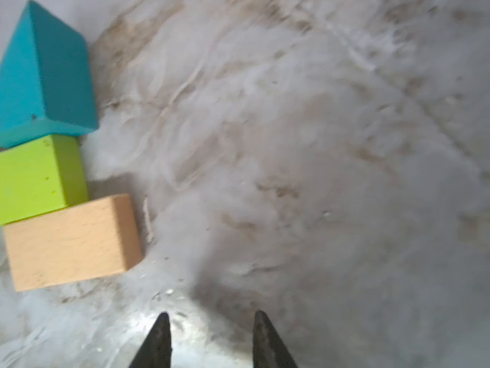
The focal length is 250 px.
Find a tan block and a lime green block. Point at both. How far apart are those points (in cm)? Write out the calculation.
Tan block: pixel (75, 243), depth ~ 10.6 cm
Lime green block: pixel (27, 180), depth ~ 11.0 cm
Gap in the image plane ~ 3.3 cm
Depth gap = 11.0 - 10.6 = 0.4 cm
Straight-line distance = sqrt(gap in the image plane**2 + depth gap**2) = sqrt(3.3**2 + 0.4**2) = 3.3 cm
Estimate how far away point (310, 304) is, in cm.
9.8
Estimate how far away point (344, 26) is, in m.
0.092
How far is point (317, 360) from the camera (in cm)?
9.8
